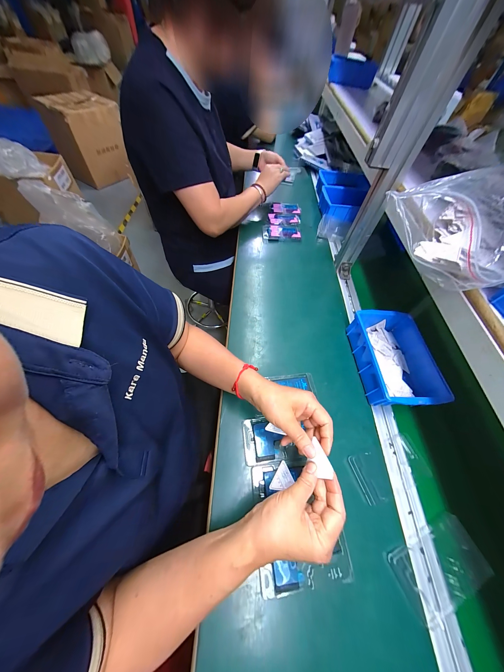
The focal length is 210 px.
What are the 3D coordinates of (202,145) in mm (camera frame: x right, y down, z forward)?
(-125, -481, 535)

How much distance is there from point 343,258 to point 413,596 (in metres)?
0.64

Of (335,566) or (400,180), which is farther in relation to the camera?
(400,180)

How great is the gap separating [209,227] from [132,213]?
1840 millimetres

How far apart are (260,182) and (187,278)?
417 mm

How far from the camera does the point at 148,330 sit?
27.1cm

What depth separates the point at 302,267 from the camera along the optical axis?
0.63 m

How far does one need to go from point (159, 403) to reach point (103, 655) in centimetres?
24.1

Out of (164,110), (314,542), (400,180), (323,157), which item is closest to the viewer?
(314,542)

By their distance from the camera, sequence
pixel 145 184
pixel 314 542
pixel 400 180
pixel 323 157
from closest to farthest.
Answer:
pixel 314 542 < pixel 400 180 < pixel 145 184 < pixel 323 157

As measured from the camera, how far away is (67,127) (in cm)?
171.6

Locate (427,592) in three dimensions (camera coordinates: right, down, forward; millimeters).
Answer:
(239, 349, 288)

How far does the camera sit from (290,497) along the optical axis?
0.806 feet

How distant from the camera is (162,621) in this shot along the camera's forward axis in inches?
8.75

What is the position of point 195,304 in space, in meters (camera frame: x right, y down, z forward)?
(-0.341, -0.190, 1.287)

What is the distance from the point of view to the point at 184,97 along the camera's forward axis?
49.9 cm

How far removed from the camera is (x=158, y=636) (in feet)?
0.72

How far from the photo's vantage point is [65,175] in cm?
159.8

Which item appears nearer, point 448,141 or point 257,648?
point 257,648

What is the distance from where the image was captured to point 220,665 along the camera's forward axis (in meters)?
0.25

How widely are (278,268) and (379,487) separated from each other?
0.54m

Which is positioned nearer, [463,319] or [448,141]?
[463,319]

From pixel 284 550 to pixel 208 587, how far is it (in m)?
0.09
